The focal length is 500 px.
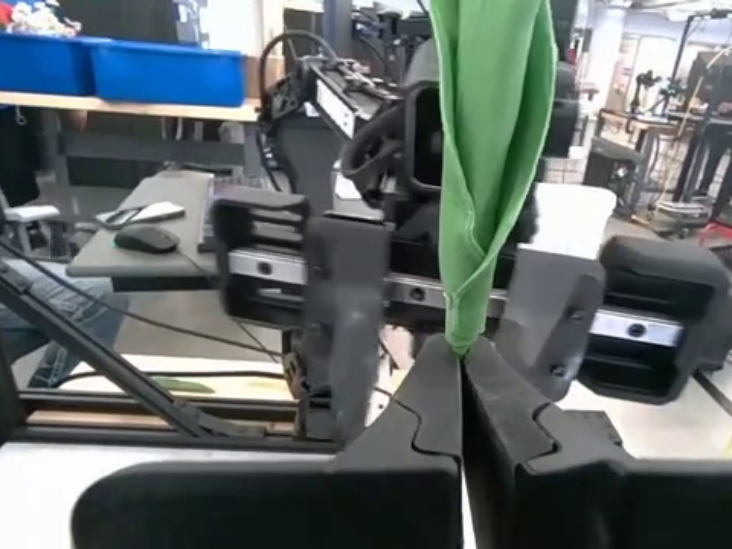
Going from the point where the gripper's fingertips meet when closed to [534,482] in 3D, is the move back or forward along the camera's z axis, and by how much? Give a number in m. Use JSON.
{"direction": "back", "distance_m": 0.053}

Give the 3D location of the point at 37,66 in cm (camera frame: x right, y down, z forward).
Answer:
(-114.6, -73.0, 182.4)

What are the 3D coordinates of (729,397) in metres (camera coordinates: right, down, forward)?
(1.732, 0.585, 2.182)

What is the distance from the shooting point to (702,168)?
4.055 meters

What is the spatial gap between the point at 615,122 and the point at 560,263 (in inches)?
202.97

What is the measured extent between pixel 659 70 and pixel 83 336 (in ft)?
16.773

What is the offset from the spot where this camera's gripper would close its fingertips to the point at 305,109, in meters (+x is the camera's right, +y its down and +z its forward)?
(-0.078, -0.182, 0.385)

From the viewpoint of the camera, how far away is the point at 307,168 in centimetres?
52.4

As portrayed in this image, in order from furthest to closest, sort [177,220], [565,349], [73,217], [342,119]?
[73,217] → [177,220] → [342,119] → [565,349]

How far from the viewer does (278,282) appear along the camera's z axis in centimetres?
21.3

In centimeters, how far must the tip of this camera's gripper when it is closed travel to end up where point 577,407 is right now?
66.5

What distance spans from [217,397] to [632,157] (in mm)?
4636

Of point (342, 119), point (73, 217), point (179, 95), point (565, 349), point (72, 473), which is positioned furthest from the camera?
point (73, 217)

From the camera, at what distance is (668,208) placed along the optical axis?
4.130 meters

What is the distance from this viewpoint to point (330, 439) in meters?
0.581

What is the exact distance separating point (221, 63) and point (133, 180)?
89.1 centimetres

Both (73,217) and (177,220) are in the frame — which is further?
(73,217)

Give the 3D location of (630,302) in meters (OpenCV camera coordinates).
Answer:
(0.103, 0.011, 0.183)

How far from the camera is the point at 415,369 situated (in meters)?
0.086

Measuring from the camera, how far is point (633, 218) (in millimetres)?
4326

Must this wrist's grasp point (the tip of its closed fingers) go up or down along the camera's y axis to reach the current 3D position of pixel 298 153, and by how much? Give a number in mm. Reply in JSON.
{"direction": "up", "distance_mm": 145}

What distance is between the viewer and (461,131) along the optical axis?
90mm

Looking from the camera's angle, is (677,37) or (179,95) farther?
(677,37)

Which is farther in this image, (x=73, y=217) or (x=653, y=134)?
(x=653, y=134)

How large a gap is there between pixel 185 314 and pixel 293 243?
2.392ft

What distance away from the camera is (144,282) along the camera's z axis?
2.833 feet
